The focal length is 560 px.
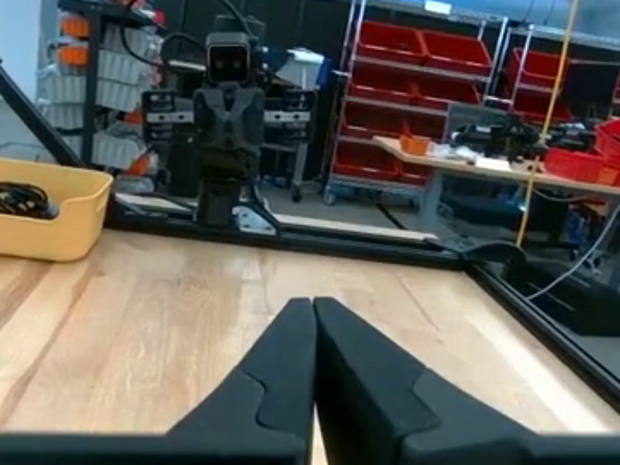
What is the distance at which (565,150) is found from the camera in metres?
2.655

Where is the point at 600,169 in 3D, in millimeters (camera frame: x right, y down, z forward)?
(1294, -287, 2622)

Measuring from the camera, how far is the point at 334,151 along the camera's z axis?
425.8cm

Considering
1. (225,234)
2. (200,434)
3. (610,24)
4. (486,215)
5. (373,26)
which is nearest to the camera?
(200,434)

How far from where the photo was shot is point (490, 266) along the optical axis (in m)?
0.786

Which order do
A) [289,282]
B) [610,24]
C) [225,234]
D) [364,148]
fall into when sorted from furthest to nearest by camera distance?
[610,24]
[364,148]
[225,234]
[289,282]

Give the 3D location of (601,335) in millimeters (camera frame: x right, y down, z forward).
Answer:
(1387, 492, 2806)

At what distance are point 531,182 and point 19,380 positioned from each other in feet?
7.958

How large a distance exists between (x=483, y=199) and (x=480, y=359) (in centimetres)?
288.9

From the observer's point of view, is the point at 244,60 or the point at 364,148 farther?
the point at 364,148

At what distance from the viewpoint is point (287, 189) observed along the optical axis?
4358 mm

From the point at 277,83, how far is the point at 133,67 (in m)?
2.076

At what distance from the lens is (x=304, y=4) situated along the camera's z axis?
4073mm

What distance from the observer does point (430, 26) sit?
4.309 meters

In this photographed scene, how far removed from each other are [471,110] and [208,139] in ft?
8.614

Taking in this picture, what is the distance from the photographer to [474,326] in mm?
623

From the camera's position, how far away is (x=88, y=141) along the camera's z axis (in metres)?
2.504

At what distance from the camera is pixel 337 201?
440.1 centimetres

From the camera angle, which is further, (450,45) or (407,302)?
(450,45)

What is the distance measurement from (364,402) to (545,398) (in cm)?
48.8

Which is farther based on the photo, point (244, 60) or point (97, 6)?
point (97, 6)

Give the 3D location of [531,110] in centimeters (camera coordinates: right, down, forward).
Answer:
(167.3, -93.2, 439.7)

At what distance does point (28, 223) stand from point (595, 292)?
2.800 meters
